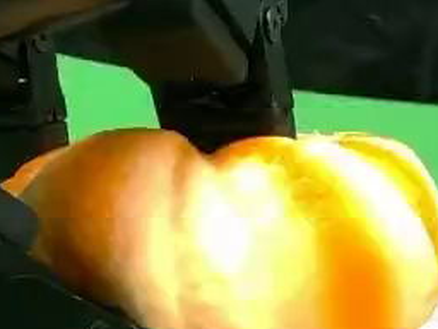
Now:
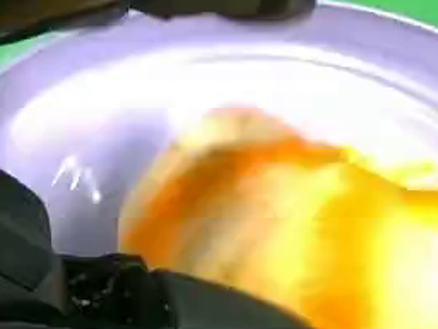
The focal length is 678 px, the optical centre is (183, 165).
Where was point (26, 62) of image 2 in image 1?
hidden
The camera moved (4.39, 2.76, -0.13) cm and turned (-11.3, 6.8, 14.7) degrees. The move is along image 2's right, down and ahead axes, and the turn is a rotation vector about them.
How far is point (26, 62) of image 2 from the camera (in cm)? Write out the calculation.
Match in image 1: hidden, so can't triangulate
Depth ≈ 24.0 cm
